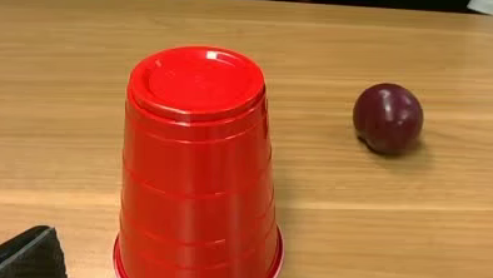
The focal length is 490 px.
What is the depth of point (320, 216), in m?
0.312
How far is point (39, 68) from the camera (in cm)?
43.0
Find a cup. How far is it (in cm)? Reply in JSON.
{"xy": [198, 251], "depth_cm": 22.6}
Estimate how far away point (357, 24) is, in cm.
57.8
